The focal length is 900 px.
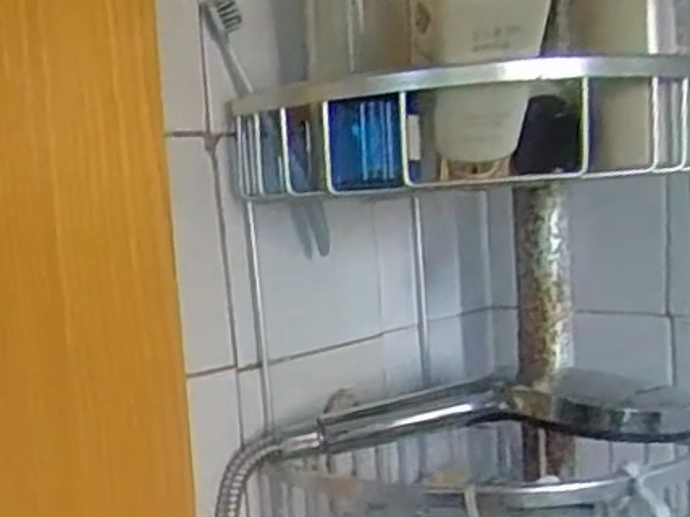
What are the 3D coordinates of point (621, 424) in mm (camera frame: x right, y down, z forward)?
(163, 99, 561)

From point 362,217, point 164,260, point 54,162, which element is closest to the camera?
point 54,162

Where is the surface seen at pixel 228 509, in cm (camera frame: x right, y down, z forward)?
(-7.2, 15.6, 55.1)

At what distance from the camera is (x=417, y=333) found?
0.704 m

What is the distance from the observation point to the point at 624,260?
72.9cm

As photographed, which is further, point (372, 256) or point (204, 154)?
point (372, 256)

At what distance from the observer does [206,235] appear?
56.8 cm

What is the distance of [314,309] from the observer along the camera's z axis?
0.622 metres

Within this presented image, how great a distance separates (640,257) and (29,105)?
1.556 feet

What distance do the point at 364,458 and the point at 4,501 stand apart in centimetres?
31.5

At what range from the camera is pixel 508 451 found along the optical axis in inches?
27.79

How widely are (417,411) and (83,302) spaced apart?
0.732ft

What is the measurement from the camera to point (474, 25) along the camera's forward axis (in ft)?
1.563

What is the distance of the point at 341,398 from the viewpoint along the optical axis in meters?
0.636

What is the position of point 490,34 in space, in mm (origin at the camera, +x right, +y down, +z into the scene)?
(72, -113, 480)

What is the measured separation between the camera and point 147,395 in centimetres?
47.4

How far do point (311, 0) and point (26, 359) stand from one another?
0.925ft

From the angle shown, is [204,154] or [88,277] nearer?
[88,277]

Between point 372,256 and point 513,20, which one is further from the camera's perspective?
point 372,256

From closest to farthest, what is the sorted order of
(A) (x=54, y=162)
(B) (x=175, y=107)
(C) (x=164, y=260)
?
(A) (x=54, y=162)
(C) (x=164, y=260)
(B) (x=175, y=107)

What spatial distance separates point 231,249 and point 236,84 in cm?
10.2

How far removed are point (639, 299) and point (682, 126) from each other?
0.217m

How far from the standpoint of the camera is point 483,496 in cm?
51.4
